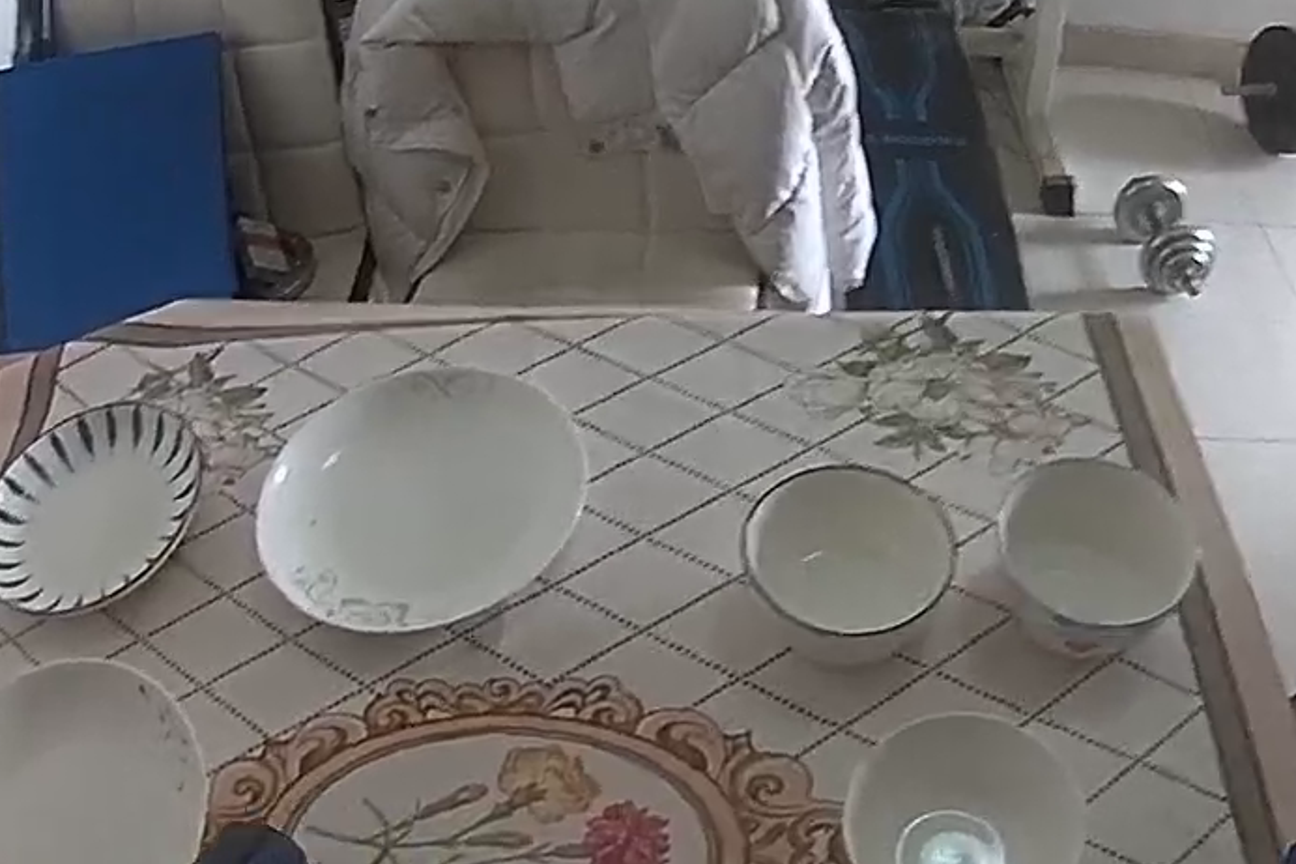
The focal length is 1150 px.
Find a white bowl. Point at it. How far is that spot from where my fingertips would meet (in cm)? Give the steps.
Where the fingertips would meet: pixel (799, 818), depth ~ 12.9 cm
White bowl: pixel (1093, 556), depth ~ 65.1 cm
Ahead = object depth - fingertip depth = 65.1 - 12.9 = 52.2 cm
Right of the fingertips ~ 17.4 cm
Down from the fingertips ~ -0.5 cm
Distance = sqrt(ahead**2 + right**2 + down**2) = sqrt(52.2**2 + 17.4**2 + (-0.5)**2) = 55.0 cm
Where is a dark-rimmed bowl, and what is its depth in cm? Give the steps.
Location: (848, 561)
Edge pixels: (778, 482), (919, 624)
Size in pixels = sqrt((919 - 778)**2 + (624 - 482)**2) = 200 px
Physical size ~ 11.2 cm
Distance = focal length * physical size / size in pixels = 1150 * 11.2 / 200 = 64.4 cm
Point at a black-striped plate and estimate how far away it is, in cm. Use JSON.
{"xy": [90, 507], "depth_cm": 70.1}
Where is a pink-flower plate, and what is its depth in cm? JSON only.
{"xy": [57, 821], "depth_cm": 54.1}
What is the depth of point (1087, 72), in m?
2.496
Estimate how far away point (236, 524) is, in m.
0.694
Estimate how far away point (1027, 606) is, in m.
0.607
